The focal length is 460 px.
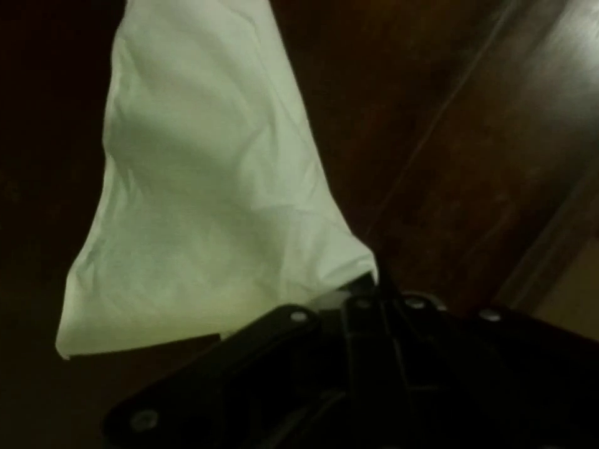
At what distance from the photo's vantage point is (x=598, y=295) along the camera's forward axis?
21.3cm

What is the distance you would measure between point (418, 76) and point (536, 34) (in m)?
0.049

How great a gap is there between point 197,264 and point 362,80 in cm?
10.6

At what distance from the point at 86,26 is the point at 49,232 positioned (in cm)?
9.8

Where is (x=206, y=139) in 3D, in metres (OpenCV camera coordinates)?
(-0.032, -0.029, 0.156)

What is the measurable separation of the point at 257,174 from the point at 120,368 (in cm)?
14.0

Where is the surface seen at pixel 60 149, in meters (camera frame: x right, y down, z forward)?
(-0.113, -0.035, 0.213)

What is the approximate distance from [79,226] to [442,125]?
0.568 ft

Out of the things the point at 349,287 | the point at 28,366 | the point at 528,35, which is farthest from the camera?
the point at 28,366

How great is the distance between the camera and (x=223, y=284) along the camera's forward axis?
160 mm

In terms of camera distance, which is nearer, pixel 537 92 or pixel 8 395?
pixel 537 92

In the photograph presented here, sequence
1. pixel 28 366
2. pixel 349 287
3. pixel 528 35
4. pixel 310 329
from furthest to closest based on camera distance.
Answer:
1. pixel 28 366
2. pixel 528 35
3. pixel 349 287
4. pixel 310 329

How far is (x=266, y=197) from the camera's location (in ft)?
0.505

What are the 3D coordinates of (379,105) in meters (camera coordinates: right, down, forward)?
(0.034, -0.052, 0.199)

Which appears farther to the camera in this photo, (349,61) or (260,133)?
(349,61)

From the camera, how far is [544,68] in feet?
0.634

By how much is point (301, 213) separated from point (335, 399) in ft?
0.232

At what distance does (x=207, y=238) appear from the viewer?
162 millimetres

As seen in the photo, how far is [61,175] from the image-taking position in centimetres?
21.4

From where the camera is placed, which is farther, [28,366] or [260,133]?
[28,366]

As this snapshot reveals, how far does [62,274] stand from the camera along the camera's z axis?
0.219m

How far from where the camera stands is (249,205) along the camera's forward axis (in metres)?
0.155

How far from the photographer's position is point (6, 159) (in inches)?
8.48
